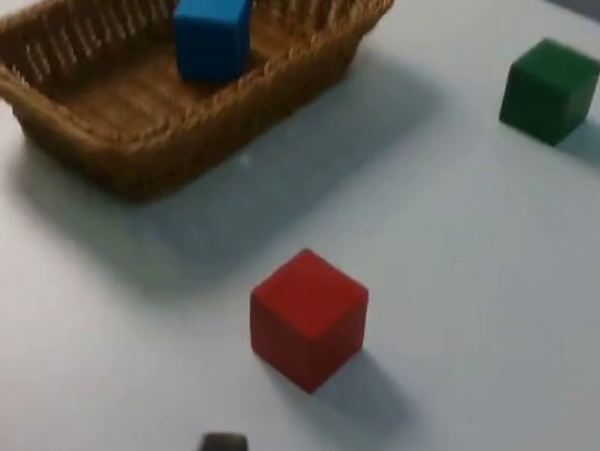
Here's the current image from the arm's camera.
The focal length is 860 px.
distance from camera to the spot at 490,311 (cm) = 54.5
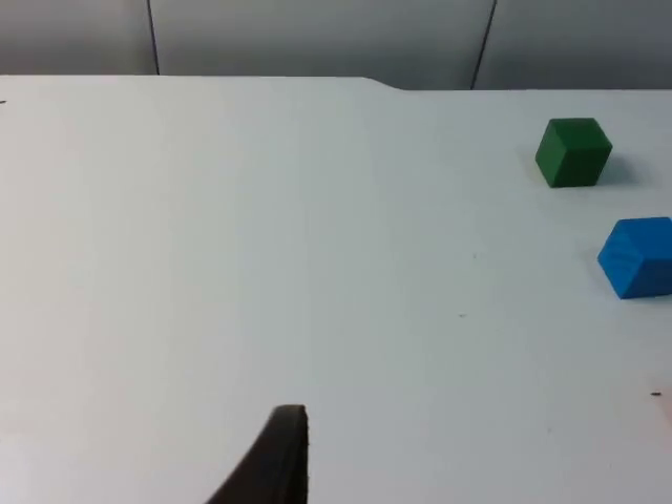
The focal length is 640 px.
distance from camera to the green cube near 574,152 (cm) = 63.6
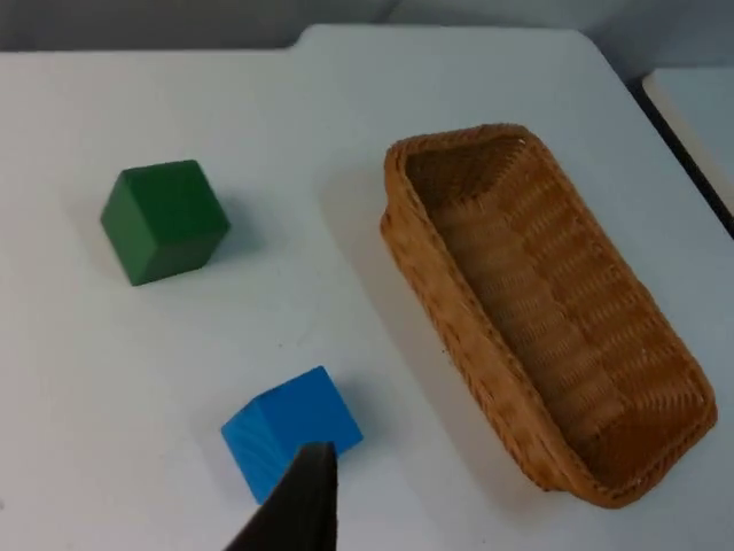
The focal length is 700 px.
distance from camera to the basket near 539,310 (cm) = 60.3
